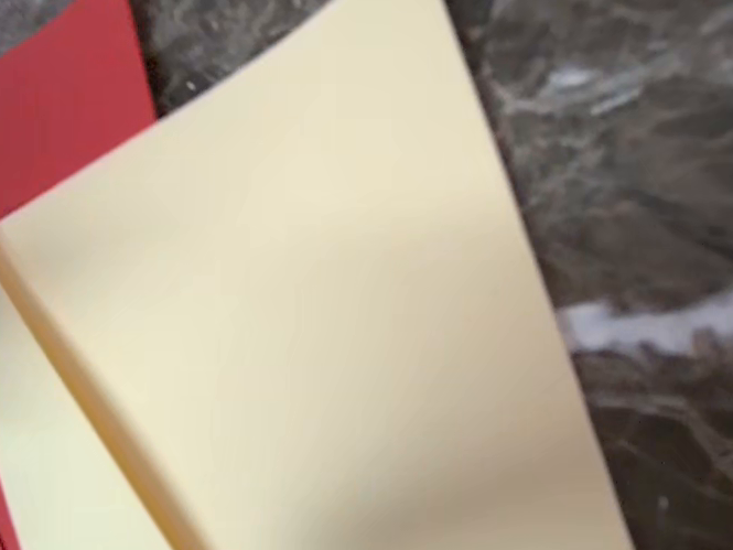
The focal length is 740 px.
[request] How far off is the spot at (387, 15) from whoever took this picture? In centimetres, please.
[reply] 11.0 cm
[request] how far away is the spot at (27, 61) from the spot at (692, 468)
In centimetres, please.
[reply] 13.3 cm
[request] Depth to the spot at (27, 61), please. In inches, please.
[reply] 5.7 in
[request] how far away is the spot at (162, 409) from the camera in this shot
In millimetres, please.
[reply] 126 mm
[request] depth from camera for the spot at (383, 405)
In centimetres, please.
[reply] 10.8 cm
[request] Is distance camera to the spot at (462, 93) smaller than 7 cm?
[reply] no
